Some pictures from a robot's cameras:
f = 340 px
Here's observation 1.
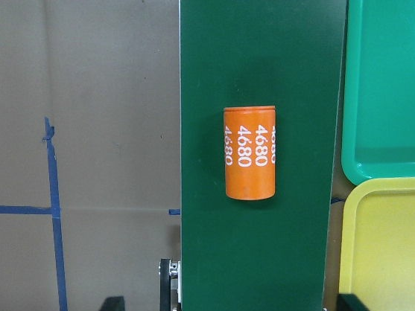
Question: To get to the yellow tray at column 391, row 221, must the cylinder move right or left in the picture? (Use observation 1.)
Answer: right

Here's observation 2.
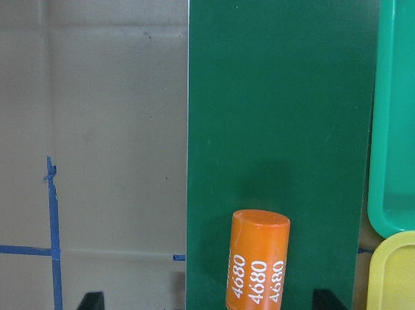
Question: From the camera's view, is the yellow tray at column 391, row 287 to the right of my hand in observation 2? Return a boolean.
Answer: true

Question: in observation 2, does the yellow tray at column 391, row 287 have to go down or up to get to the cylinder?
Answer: up

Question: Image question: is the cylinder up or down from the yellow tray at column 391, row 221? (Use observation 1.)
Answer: up

